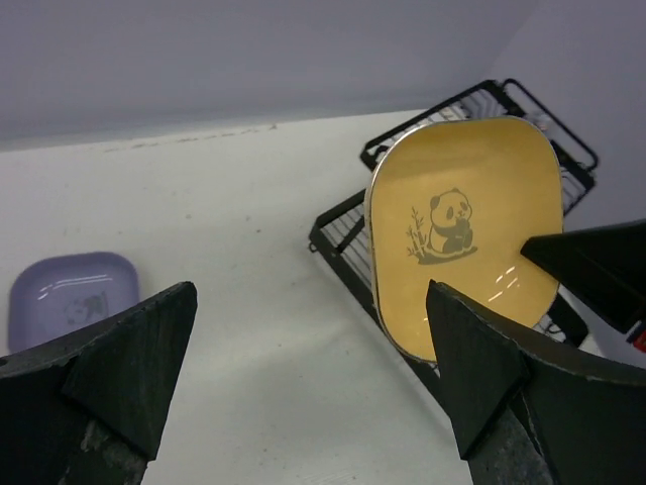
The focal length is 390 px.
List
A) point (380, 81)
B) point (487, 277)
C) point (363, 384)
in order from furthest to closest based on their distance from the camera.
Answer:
point (380, 81), point (363, 384), point (487, 277)

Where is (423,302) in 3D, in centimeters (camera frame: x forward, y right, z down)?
(25.7, 6.1, 3.7)

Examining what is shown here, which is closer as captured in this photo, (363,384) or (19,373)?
(19,373)

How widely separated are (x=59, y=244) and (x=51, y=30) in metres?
0.274

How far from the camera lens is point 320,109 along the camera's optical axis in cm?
78.5

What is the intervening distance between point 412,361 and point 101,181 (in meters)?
0.535

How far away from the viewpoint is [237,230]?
0.622 metres

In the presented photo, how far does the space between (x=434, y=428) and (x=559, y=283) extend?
15.40 inches

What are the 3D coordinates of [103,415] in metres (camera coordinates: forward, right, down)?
(0.086, -0.050, 0.038)

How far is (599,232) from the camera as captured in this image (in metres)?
0.239

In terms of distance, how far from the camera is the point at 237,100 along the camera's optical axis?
701 millimetres

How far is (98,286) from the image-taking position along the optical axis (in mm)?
519

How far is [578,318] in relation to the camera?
64.3cm

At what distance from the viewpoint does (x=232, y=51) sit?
609 mm

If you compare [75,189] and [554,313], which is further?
[554,313]

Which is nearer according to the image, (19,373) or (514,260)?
(19,373)

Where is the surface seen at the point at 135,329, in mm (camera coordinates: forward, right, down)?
(105, -52, 23)

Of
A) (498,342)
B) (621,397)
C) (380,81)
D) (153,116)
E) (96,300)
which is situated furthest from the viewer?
(380,81)

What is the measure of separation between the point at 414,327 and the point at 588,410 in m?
0.181

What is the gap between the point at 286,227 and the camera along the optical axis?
647 millimetres

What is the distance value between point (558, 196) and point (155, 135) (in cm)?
61.6

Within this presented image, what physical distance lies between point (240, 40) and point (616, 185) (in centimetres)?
68.2

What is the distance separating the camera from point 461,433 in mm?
112
